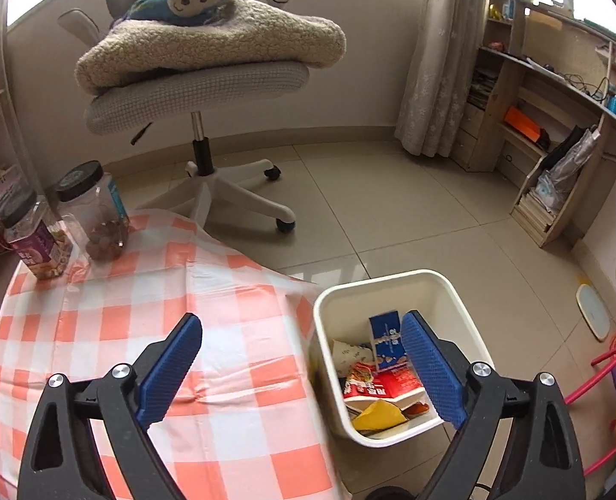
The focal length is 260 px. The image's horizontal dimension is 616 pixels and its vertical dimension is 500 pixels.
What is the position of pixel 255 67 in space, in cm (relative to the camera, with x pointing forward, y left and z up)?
(39.7, 9.5, 33.8)

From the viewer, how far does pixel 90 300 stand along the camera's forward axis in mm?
318

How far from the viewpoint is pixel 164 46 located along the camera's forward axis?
0.973ft

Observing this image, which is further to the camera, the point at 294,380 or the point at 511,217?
the point at 511,217

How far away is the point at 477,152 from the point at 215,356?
151.9 cm

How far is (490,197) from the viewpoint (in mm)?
1097

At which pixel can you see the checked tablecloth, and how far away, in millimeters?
[136, 304], 329 millimeters

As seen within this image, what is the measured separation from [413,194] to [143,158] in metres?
1.285

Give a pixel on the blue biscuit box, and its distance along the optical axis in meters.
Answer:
(386, 340), 0.431 meters

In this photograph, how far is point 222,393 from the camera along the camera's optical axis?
0.261 metres

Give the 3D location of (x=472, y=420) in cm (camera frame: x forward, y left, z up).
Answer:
(4.8, -4.3, -4.5)

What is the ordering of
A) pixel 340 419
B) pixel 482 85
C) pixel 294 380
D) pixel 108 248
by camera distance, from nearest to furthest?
1. pixel 340 419
2. pixel 294 380
3. pixel 108 248
4. pixel 482 85

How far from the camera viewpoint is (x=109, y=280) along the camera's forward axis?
0.349 m

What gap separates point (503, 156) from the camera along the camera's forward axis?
128.6cm

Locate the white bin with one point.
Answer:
[393, 280]

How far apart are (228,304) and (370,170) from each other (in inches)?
39.42

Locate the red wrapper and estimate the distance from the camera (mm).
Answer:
[382,387], 395 mm

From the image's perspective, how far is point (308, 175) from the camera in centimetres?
108.5

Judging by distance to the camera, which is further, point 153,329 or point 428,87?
point 428,87

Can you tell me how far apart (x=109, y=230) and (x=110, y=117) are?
197 mm

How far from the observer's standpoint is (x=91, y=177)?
29.3 centimetres
